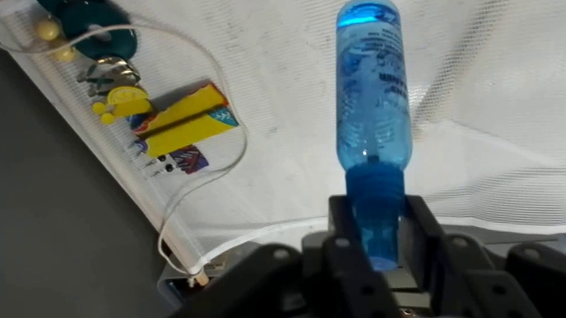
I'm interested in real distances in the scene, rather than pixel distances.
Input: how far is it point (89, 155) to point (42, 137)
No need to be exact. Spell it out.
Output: four centimetres
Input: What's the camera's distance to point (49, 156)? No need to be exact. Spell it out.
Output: forty-three centimetres
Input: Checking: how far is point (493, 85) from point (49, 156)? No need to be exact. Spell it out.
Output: forty-one centimetres
